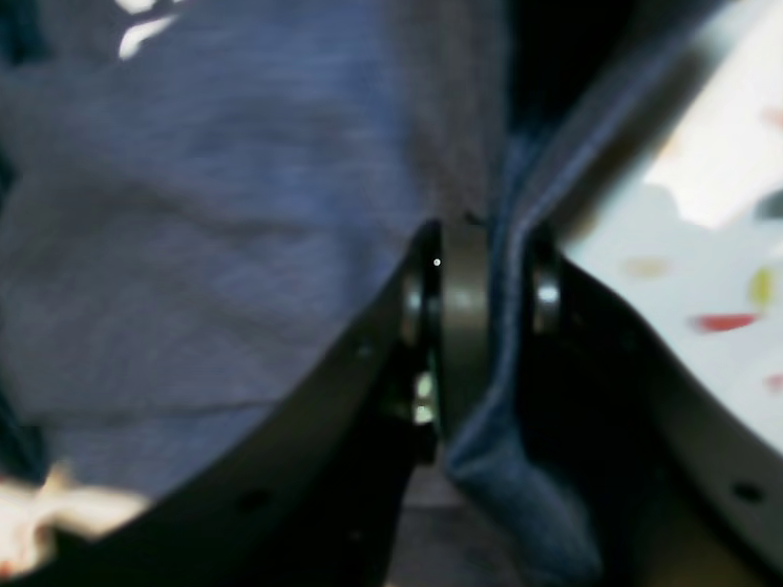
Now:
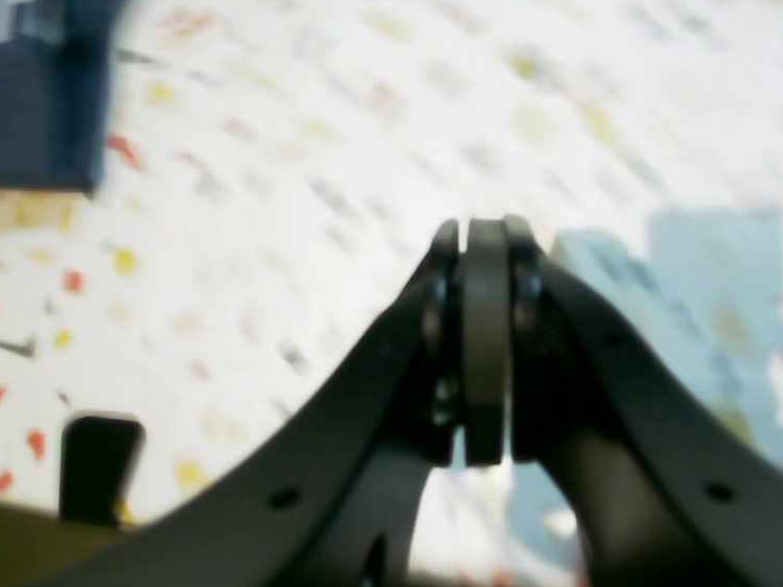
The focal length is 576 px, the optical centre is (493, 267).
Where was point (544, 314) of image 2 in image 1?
on the gripper
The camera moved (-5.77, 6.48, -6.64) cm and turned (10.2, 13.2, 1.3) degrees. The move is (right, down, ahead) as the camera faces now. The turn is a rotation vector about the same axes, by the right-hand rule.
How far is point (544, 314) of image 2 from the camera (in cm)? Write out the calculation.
In image 1: it moves with the camera, so can't triangulate
Estimated depth ≈ 9.2 cm
